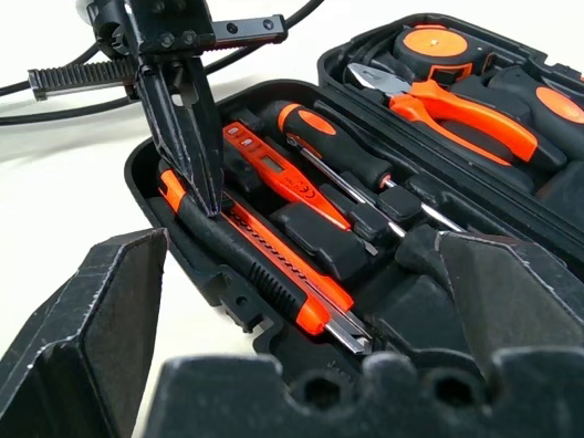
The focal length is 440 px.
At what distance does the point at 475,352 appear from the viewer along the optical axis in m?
0.089

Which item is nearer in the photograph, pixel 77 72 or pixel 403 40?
pixel 77 72

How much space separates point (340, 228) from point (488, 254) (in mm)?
140

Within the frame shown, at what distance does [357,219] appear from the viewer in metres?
0.225

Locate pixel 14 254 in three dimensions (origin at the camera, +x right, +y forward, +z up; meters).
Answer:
(-0.150, 0.231, -0.019)

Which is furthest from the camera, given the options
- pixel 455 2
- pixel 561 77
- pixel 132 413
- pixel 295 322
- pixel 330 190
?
pixel 455 2

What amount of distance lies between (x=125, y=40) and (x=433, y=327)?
0.193 metres

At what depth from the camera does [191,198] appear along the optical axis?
0.220m

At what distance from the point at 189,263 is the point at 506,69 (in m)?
0.250

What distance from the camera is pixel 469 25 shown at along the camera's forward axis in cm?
33.1

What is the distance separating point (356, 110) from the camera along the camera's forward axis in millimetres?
271

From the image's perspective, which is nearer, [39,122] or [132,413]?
[132,413]

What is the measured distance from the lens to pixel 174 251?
0.210m

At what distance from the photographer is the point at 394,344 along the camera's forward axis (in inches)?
7.34

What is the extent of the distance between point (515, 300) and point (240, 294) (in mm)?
136

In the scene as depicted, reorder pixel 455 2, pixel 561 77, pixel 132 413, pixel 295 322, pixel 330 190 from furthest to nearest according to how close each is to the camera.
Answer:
pixel 455 2 > pixel 561 77 > pixel 330 190 > pixel 295 322 > pixel 132 413

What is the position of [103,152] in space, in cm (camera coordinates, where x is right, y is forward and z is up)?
(-12.3, 28.4, 4.4)

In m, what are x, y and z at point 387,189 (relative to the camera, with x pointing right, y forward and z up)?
(0.051, 0.237, 0.016)

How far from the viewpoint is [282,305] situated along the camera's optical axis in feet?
0.631

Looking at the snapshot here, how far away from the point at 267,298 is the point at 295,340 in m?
0.024

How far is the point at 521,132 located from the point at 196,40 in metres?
0.188

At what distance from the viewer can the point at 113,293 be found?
0.067m

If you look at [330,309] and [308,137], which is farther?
[308,137]
